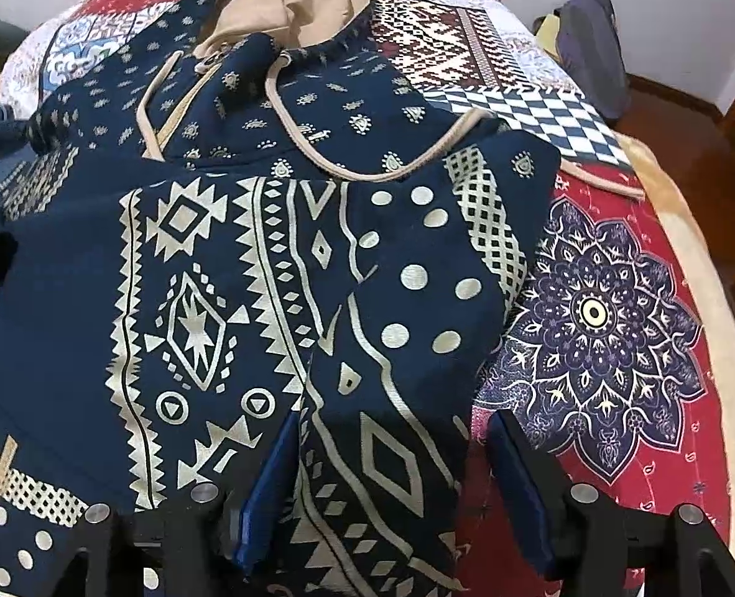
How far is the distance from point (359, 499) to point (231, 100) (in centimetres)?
18.5

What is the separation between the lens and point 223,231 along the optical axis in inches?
5.24

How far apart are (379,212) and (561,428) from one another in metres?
0.098

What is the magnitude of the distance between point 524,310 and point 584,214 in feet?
0.219

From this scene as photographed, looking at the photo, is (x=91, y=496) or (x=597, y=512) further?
(x=91, y=496)

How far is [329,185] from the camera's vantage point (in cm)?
14.2

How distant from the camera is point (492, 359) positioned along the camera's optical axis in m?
0.119

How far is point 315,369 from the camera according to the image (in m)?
0.112

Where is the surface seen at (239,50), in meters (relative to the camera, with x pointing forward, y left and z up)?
(0.174, 0.073, 0.141)

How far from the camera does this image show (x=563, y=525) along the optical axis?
0.196ft

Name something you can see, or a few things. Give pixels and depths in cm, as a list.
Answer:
- patterned hoodie (254, 286): 12.7 cm
- bedspread (602, 323): 12.4 cm

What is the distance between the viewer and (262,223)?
0.134 metres

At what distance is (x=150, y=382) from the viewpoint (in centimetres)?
11.4

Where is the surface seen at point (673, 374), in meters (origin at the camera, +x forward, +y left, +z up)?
(0.112, -0.119, -0.028)

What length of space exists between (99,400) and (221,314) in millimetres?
58

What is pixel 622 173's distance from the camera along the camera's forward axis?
178mm

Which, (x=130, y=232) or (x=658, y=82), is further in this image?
(x=658, y=82)

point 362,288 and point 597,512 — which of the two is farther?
point 362,288
